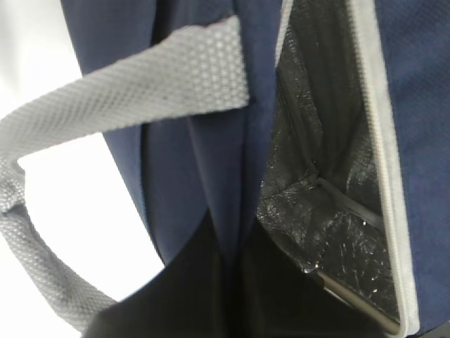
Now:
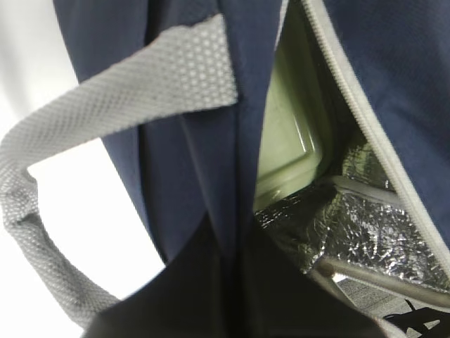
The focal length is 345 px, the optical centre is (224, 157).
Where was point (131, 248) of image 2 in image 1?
[114, 228]
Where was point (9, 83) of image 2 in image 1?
[2, 47]
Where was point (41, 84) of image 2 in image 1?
[35, 51]
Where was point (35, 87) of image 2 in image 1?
[28, 54]
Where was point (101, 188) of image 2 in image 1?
[89, 165]
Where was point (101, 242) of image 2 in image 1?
[84, 220]
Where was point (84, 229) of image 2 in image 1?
[68, 205]
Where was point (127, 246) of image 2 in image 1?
[110, 227]
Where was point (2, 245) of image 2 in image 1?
out of view
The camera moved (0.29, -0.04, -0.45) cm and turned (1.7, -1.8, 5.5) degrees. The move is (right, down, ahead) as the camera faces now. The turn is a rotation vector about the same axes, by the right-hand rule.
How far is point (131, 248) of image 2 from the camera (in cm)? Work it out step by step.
In image 1: (114, 228)
Lens distortion: small
With the camera's turn undone = (114, 228) rotated by (-1.7, 1.8, -5.5) degrees = (133, 248)
Shift in x = 133 − 131 = 2 px, too small to triangulate
Depth by eye ≈ 31.0 cm
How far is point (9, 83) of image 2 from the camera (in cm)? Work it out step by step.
In image 1: (2, 47)
Lens distortion: small
With the camera's turn undone = (2, 47) rotated by (-1.7, 1.8, -5.5) degrees = (10, 81)
Shift in y = 81 − 83 = -2 px, too small to triangulate
Depth by eye ≈ 25.9 cm
